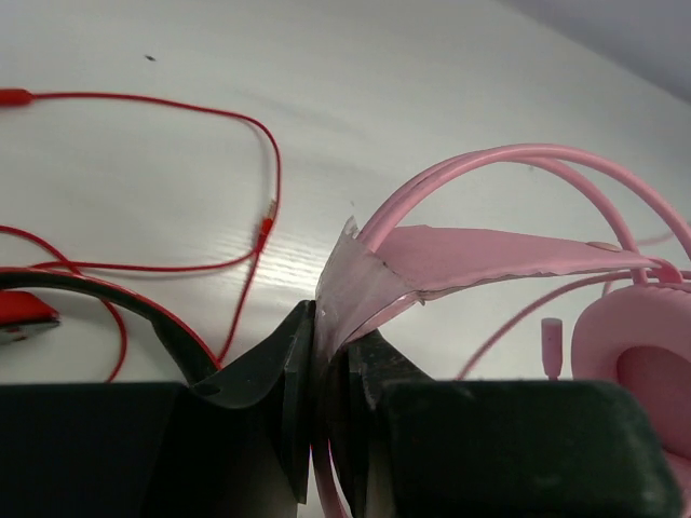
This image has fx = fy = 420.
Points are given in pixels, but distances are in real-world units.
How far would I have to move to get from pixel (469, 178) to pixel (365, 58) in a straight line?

It's about 0.142 m.

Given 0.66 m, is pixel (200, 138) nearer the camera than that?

Yep

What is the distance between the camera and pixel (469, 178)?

0.393 m, roughly.

